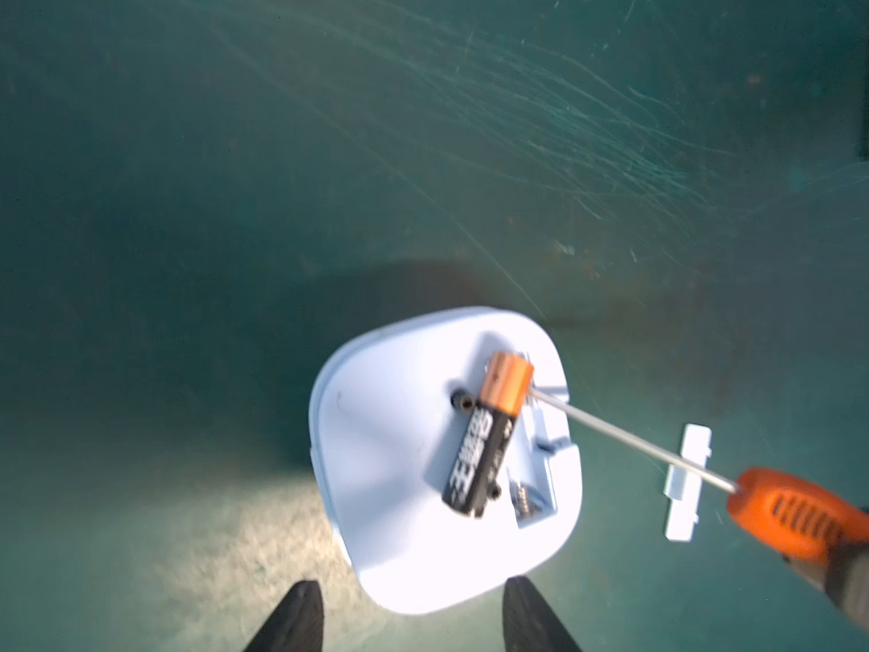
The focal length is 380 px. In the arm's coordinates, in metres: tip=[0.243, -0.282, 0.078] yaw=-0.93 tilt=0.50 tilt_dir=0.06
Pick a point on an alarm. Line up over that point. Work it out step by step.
Alarm: pixel (384, 446)
Where the gripper would land: (391, 529)
Gap right in the image ≈ -0.001 m
Gap up in the image ≈ 0.025 m
Image right, in the arm's axes = (cos(yaw), sin(yaw)) = (cos(-0.93), sin(-0.93)) = (0.598, -0.802)
Image up, in the arm's axes = (-sin(yaw), cos(yaw)) = (0.802, 0.598)
Move = gap right × image right + gap up × image up = -0.001 × (0.598, -0.802) + 0.025 × (0.802, 0.598) = (0.019, 0.016) m
Target = tip + move = (0.243, -0.282) + (0.019, 0.016) = (0.262, -0.266) m
Distance to move = √(0.019² + 0.016²) = 0.025 m
Lined up before moving (within 0.02 m)? 0.025 ≥ 0.02, so no
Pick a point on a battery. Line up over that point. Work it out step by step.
Battery: pixel (486, 438)
Where the gripper would land: (391, 529)
Gap right in the image ≈ 0.028 m
Gap up in the image ≈ 0.028 m
Image right, in the arm's axes = (cos(yaw), sin(yaw)) = (cos(-0.93), sin(-0.93)) = (0.598, -0.802)
Image up, in the arm's axes = (-sin(yaw), cos(yaw)) = (0.802, 0.598)
Move = gap right × image right + gap up × image up = 0.028 × (0.598, -0.802) + 0.028 × (0.802, 0.598) = (0.039, -0.006) m
Target = tip + move = (0.243, -0.282) + (0.039, -0.006) = (0.282, -0.288) m
Distance to move = √(0.039² + (-0.006)²) = 0.039 m
Lined up before moving (within 0.02 m)? 0.039 ≥ 0.02, so no
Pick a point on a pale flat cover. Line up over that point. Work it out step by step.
Pale flat cover: pixel (686, 487)
Where the gripper would land: (391, 529)
Gap right in the image ≈ 0.167 m
Gap up in the image ≈ -0.016 m, after correcting for the viewing angle (in raw pixels, the point is above the landing spot)
Image right, in the arm's axes = (cos(yaw), sin(yaw)) = (cos(-0.93), sin(-0.93)) = (0.598, -0.802)
Image up, in the arm's axes = (-sin(yaw), cos(yaw)) = (0.802, 0.598)
Move = gap right × image right + gap up × image up = 0.167 × (0.598, -0.802) + (-0.016) × (0.802, 0.598) = (0.087, -0.144) m
Target = tip + move = (0.243, -0.282) + (0.087, -0.144) = (0.330, -0.426) m
Distance to move = √(0.087² + (-0.144)²) = 0.168 m
Lined up before moving (within 0.02 m)? 0.168 ≥ 0.02, so no
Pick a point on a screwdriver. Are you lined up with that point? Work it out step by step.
Screwdriver: pixel (791, 516)
Where the gripper would land: (391, 529)
Gap right in the image ≈ 0.093 m
Gap up in the image ≈ 0.014 m
Image right, in the arm's axes = (cos(yaw), sin(yaw)) = (cos(-0.93), sin(-0.93)) = (0.598, -0.802)
Image up, in the arm's axes = (-sin(yaw), cos(yaw)) = (0.802, 0.598)
Move = gap right × image right + gap up × image up = 0.093 × (0.598, -0.802) + 0.014 × (0.802, 0.598) = (0.067, -0.066) m
Target = tip + move = (0.243, -0.282) + (0.067, -0.066) = (0.310, -0.348) m
Distance to move = √(0.067² + (-0.066)²) = 0.094 m
Lined up (within 0.02 m)? 0.094 ≥ 0.02, so no
